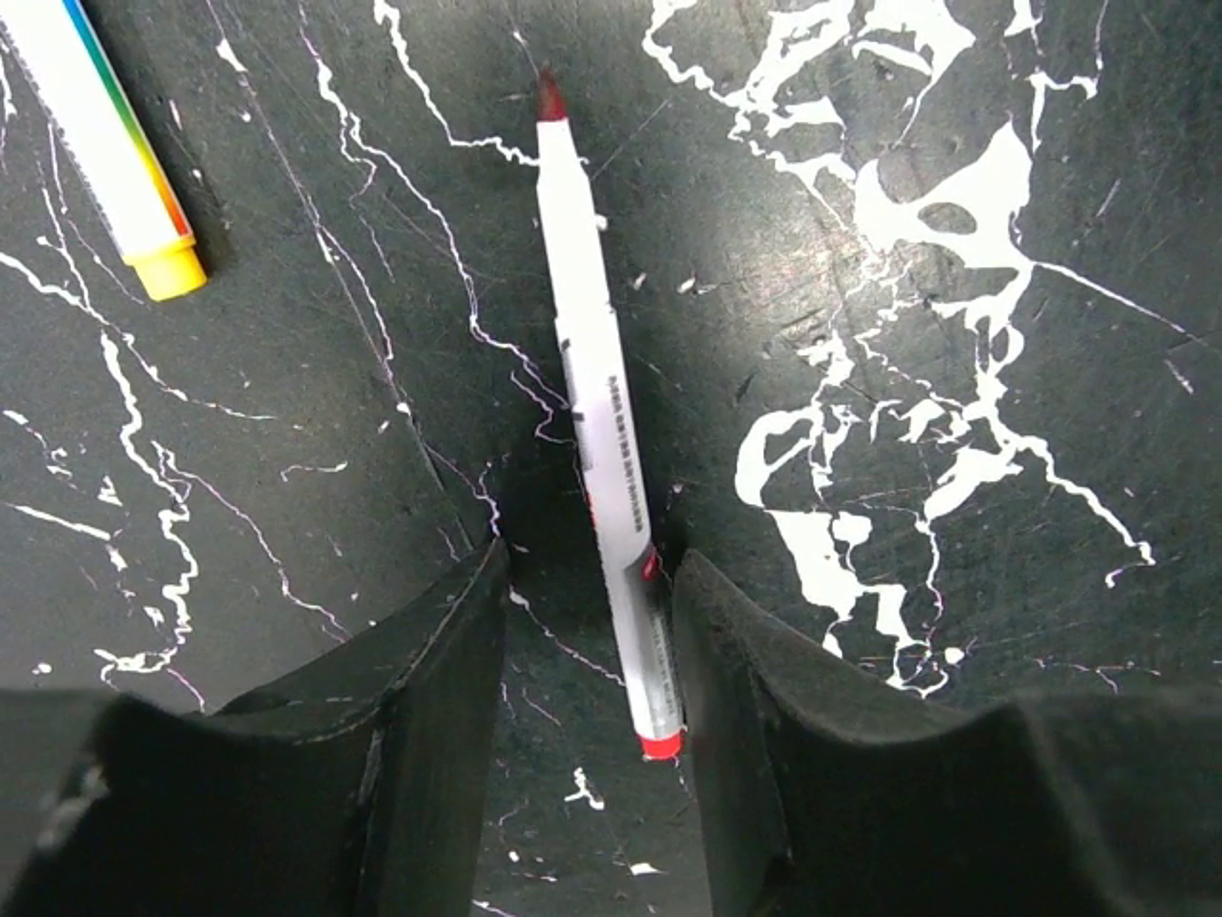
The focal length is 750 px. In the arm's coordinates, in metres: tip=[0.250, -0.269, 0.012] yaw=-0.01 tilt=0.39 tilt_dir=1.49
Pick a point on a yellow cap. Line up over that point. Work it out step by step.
Yellow cap: pixel (172, 272)
Going straight down, the gripper lands at: (588, 557)
Error right in the picture: about -0.064 m
Error up in the picture: about 0.058 m
Picture right, in the arm's axes = (cos(yaw), sin(yaw)) = (cos(-0.01), sin(-0.01)) = (1.000, -0.010)
Picture up, in the arm's axes = (-sin(yaw), cos(yaw)) = (0.010, 1.000)
Move = error right * picture right + error up * picture up = -0.064 * (1.000, -0.010) + 0.058 * (0.010, 1.000) = (-0.063, 0.059) m
Target = tip + move = (0.250, -0.269) + (-0.063, 0.059) = (0.187, -0.210) m
Length of the move = sqrt((-0.063)^2 + 0.059^2) = 0.086 m
Lined up already (within 0.02 m)? 0.086 >= 0.02, so no
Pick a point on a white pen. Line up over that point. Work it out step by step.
White pen: pixel (587, 329)
Going straight down, the gripper lands at: (588, 557)
Error right in the picture: about 0.001 m
Error up in the picture: about 0.049 m
Picture right, in the arm's axes = (cos(yaw), sin(yaw)) = (cos(-0.01), sin(-0.01)) = (1.000, -0.010)
Picture up, in the arm's axes = (-sin(yaw), cos(yaw)) = (0.010, 1.000)
Move = error right * picture right + error up * picture up = 0.001 * (1.000, -0.010) + 0.049 * (0.010, 1.000) = (0.001, 0.049) m
Target = tip + move = (0.250, -0.269) + (0.001, 0.049) = (0.251, -0.220) m
Length of the move = sqrt(0.001^2 + 0.049^2) = 0.049 m
Lined up already (within 0.02 m)? 0.049 >= 0.02, so no
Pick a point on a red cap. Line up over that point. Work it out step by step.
Red cap: pixel (659, 749)
Going straight down, the gripper lands at: (588, 557)
Error right in the picture: about 0.016 m
Error up in the picture: about -0.050 m
Picture right, in the arm's axes = (cos(yaw), sin(yaw)) = (cos(-0.01), sin(-0.01)) = (1.000, -0.010)
Picture up, in the arm's axes = (-sin(yaw), cos(yaw)) = (0.010, 1.000)
Move = error right * picture right + error up * picture up = 0.016 * (1.000, -0.010) + (-0.050) * (0.010, 1.000) = (0.015, -0.050) m
Target = tip + move = (0.250, -0.269) + (0.015, -0.050) = (0.265, -0.319) m
Length of the move = sqrt(0.015^2 + (-0.050)^2) = 0.052 m
Lined up already (within 0.02 m)? 0.052 >= 0.02, so no
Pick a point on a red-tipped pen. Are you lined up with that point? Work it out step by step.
Red-tipped pen: pixel (548, 94)
Going straight down, the gripper lands at: (588, 557)
Error right in the picture: about -0.005 m
Error up in the picture: about 0.083 m
Picture right, in the arm's axes = (cos(yaw), sin(yaw)) = (cos(-0.01), sin(-0.01)) = (1.000, -0.010)
Picture up, in the arm's axes = (-sin(yaw), cos(yaw)) = (0.010, 1.000)
Move = error right * picture right + error up * picture up = -0.005 * (1.000, -0.010) + 0.083 * (0.010, 1.000) = (-0.004, 0.083) m
Target = tip + move = (0.250, -0.269) + (-0.004, 0.083) = (0.246, -0.186) m
Length of the move = sqrt((-0.004)^2 + 0.083^2) = 0.083 m
Lined up (within 0.02 m)? 0.083 >= 0.02, so no
